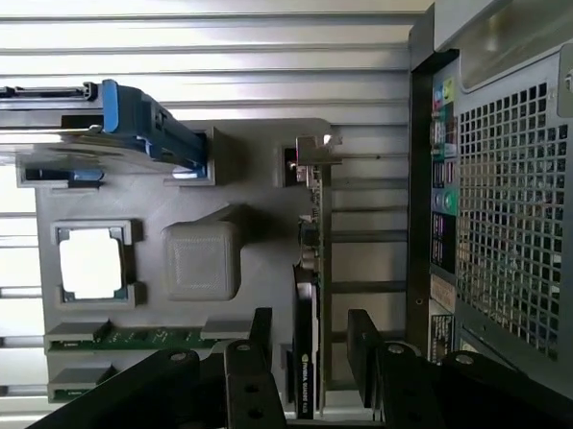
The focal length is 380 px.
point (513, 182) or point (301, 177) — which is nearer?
point (513, 182)

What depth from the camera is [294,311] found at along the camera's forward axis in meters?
0.212

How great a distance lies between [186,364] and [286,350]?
0.196 metres

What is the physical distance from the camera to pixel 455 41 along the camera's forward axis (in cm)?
20.8

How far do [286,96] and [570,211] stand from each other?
7.63 inches

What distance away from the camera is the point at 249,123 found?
0.900ft

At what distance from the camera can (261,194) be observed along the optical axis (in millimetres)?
280

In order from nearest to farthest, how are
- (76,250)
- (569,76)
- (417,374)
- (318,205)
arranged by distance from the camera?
1. (417,374)
2. (569,76)
3. (318,205)
4. (76,250)

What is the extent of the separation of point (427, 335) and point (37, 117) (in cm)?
26.9

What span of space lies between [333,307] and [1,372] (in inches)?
10.54

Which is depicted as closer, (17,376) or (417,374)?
(417,374)

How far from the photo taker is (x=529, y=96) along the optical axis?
15.9 centimetres

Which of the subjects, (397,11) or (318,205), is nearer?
(318,205)

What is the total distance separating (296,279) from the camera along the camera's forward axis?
21.3 cm

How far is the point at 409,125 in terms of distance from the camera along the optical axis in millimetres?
266

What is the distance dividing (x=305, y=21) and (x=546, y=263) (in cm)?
21.9

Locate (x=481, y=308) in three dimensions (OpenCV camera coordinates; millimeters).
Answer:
(105, 51, 204)

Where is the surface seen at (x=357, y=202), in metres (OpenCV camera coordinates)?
(0.053, -0.009, 0.287)

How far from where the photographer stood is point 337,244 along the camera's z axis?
0.949ft

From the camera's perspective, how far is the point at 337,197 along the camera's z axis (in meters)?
0.286

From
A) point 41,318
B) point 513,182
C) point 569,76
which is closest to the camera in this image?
point 569,76

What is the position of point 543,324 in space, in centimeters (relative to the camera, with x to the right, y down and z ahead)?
(10.5, 4.5, 15.3)

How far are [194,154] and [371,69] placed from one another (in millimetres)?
148
